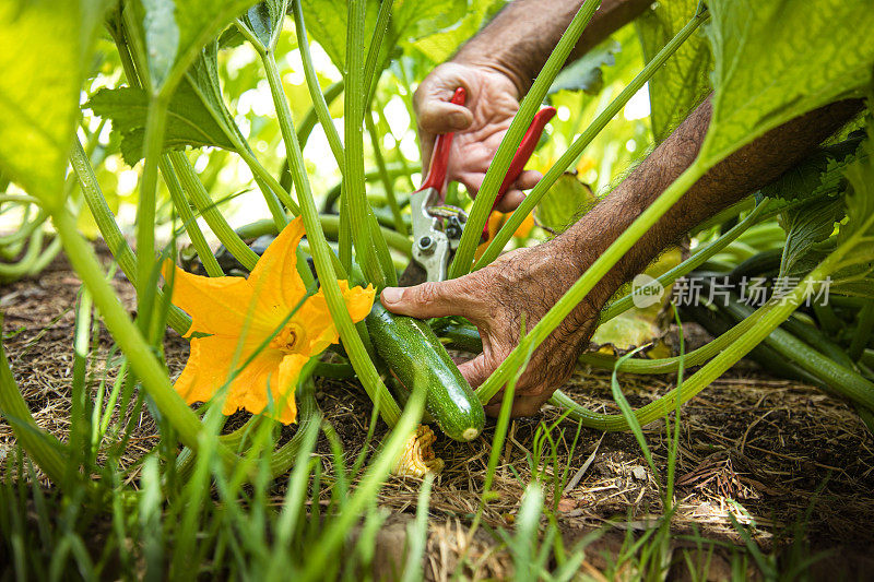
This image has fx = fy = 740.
What's the actual width across the pruning shears near 452,218?
Answer: Roughly 2.7 in
Estimate the yellow squash blossom near 254,327's real width, not how big it looks in the image.
Answer: Roughly 5.2 in
Is the width of the green zucchini near 427,371 above 1 in?
Answer: Yes
Which is closer: the pruning shears near 452,218, the zucchini plant stem near 327,256?
Answer: The zucchini plant stem
